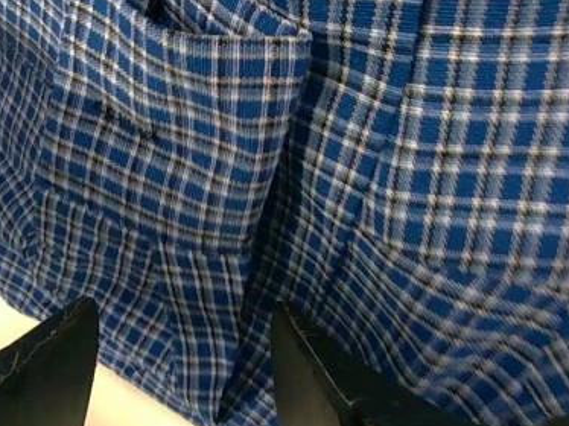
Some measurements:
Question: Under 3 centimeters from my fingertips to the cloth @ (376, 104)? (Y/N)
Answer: N

